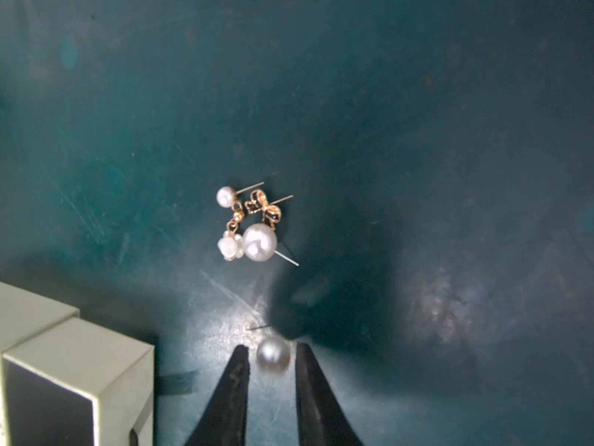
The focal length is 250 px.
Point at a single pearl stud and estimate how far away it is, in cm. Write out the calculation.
Location: (272, 355)
Opposite edges: (269, 371), (277, 337)
Span in the image = √((277 - 269)² + (371 - 337)²) = 35 px
Actual span ≈ 1.6 cm
Depth = focal length × actual span / span in the image = 250 × 1.6 / 35 = 11.4 cm
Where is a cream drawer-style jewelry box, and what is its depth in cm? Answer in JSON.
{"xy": [58, 367], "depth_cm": 10.6}
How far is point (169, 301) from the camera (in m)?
0.124
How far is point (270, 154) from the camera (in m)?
0.100
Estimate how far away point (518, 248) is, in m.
0.082
